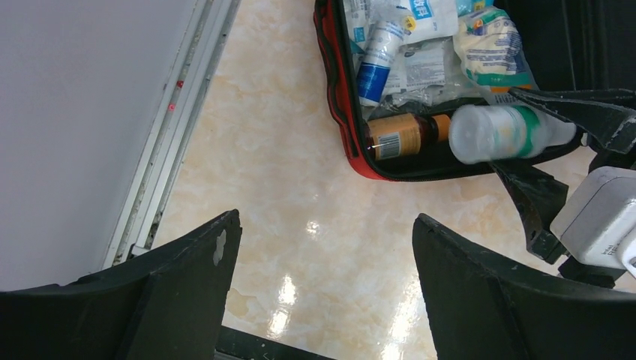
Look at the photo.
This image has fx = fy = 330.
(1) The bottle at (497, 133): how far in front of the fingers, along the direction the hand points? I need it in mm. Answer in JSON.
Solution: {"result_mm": 109}
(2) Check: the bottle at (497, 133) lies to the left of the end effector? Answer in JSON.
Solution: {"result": false}
